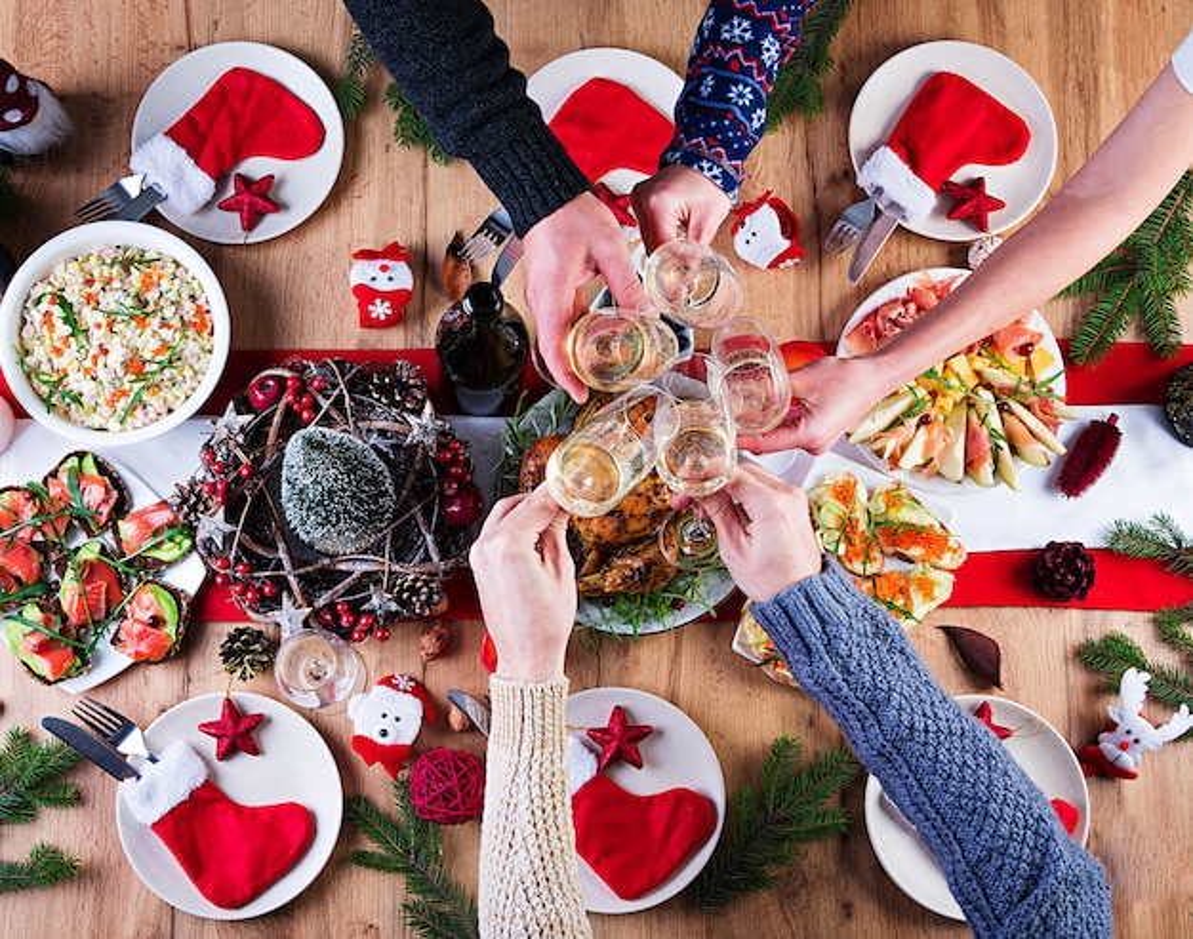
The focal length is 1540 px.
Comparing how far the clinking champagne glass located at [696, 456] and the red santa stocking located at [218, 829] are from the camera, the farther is the red santa stocking.
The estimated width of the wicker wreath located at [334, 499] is 0.27 m.
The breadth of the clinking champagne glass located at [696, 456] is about 0.07 m.
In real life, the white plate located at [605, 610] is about 0.25 m long.
